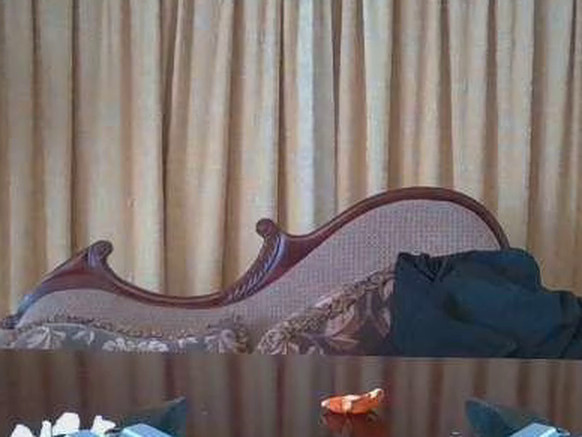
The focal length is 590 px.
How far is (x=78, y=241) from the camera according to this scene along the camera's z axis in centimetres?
247.1

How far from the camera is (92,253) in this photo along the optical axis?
1.946m

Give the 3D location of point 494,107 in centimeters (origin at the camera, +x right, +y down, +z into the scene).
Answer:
(83.1, -45.0, 242.1)

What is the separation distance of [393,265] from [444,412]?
1124 mm

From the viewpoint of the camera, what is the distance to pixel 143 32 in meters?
2.445

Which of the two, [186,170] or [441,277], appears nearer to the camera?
[441,277]

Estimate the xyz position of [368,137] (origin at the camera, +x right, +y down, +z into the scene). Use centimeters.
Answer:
(31.8, -32.7, 242.9)

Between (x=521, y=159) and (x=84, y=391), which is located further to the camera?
(x=521, y=159)

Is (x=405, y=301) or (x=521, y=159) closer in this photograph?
(x=405, y=301)

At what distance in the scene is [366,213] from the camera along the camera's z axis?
190.1cm

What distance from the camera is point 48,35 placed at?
246.8cm

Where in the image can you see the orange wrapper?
(351, 400)

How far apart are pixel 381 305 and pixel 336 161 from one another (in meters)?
0.955

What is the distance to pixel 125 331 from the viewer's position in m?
1.754

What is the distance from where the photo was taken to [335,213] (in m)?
2.424

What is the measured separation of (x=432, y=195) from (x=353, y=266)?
346 millimetres

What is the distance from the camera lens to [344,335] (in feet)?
5.309

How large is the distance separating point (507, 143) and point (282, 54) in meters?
0.979
